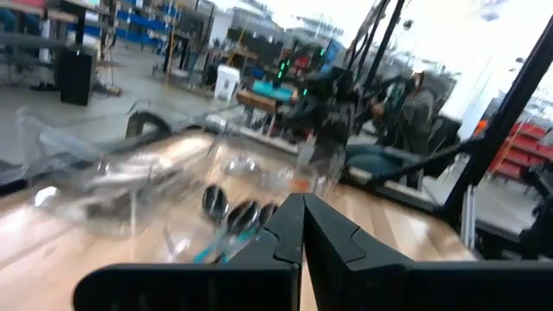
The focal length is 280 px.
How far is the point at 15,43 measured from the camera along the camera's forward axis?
2866 mm

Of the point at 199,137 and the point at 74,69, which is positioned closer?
the point at 199,137

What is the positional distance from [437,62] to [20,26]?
18.603ft

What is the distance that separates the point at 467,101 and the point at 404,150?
3.46 m

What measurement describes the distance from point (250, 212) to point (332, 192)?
0.30 m

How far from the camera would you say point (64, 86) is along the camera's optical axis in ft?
9.94

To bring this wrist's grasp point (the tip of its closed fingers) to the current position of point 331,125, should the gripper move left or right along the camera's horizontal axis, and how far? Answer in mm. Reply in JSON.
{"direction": "right", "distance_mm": 101}

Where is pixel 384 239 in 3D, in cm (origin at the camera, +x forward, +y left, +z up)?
(52.9, -20.3, -15.6)

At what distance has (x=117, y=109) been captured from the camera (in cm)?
328.2

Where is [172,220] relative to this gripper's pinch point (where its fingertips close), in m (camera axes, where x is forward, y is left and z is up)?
(0.280, 0.158, -0.069)

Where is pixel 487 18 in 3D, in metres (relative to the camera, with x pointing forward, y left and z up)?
(4.258, -3.225, 2.142)

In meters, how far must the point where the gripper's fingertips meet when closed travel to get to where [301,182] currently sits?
0.55

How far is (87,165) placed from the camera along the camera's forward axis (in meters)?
0.44

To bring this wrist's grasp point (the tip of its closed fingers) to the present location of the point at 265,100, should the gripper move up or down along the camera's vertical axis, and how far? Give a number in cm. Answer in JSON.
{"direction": "up", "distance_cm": 39.8}

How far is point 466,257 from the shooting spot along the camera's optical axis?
0.57 metres

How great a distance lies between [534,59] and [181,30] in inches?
226.01

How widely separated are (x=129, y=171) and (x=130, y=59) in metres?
5.97

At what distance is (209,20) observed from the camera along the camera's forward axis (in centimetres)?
520.1

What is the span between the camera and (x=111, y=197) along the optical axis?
15.46 inches

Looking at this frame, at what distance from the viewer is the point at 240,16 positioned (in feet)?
16.73

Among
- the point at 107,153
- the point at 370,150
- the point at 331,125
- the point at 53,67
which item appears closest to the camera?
the point at 107,153

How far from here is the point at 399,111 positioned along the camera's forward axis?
2.02 metres

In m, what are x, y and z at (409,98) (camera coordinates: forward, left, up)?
(1.989, -0.941, 0.426)

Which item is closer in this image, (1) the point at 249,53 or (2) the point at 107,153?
(2) the point at 107,153

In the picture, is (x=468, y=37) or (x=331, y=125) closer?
(x=331, y=125)

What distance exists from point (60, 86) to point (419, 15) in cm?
514.5

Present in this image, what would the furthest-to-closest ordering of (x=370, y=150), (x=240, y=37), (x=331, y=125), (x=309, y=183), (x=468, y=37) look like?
1. (x=240, y=37)
2. (x=468, y=37)
3. (x=370, y=150)
4. (x=309, y=183)
5. (x=331, y=125)
